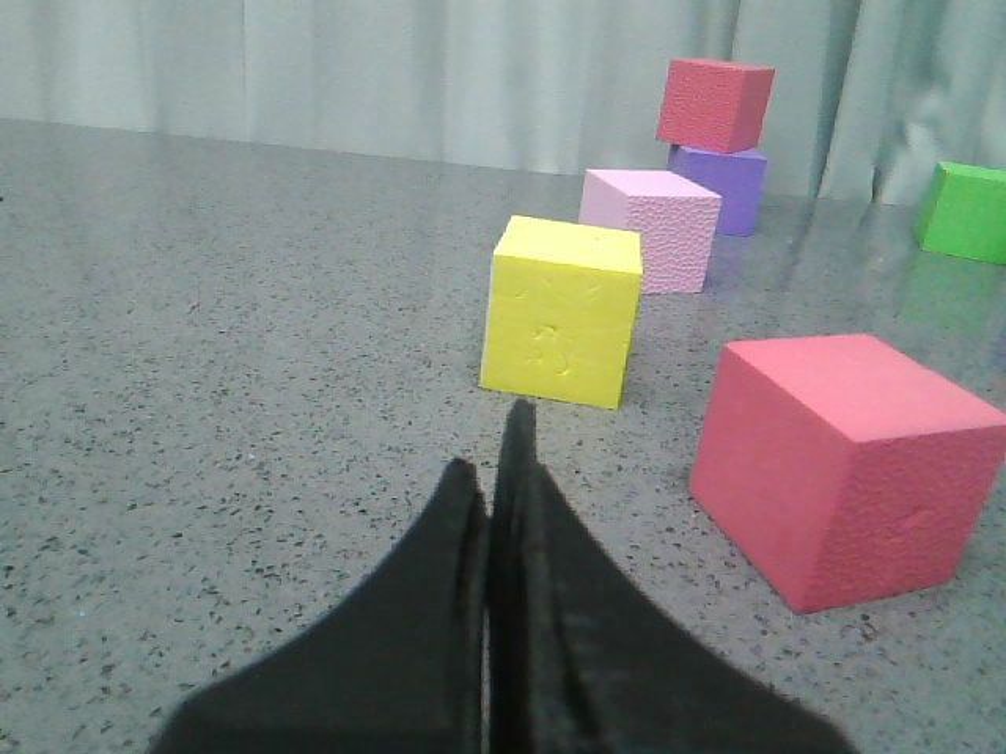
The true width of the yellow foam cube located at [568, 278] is 59 mm.
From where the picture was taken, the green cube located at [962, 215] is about 591 mm away.
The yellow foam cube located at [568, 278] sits 305 mm from the camera.
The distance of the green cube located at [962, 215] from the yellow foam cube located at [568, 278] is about 438 mm.
